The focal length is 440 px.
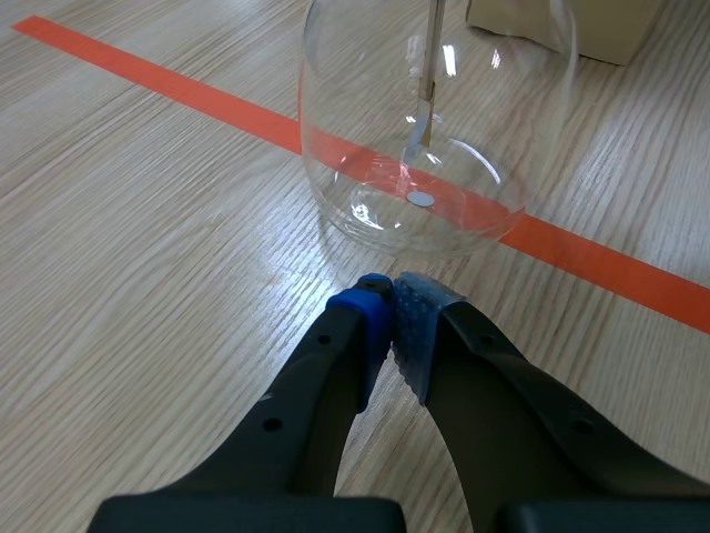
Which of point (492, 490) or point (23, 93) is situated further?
point (23, 93)

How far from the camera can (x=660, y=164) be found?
0.198 m

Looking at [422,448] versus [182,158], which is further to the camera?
[182,158]

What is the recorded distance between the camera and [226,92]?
24.4 cm

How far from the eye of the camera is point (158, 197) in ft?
0.665

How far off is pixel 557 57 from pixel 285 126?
16.1 cm

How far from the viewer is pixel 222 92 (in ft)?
0.802

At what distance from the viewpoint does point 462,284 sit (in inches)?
6.63

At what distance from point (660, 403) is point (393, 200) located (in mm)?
123

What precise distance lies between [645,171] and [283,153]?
0.168 m

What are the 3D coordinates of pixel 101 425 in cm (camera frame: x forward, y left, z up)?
(14.6, 8.7, -5.1)

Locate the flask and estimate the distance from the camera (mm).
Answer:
(433, 133), 216 mm

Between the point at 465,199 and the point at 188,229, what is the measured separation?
122 mm

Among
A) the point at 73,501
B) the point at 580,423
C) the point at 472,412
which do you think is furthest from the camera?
the point at 73,501

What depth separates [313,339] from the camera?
92 mm

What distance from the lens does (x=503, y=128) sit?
216 millimetres

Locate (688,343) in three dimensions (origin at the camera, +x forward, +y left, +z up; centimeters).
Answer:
(15.1, -11.5, -2.4)

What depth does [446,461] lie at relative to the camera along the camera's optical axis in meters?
0.134
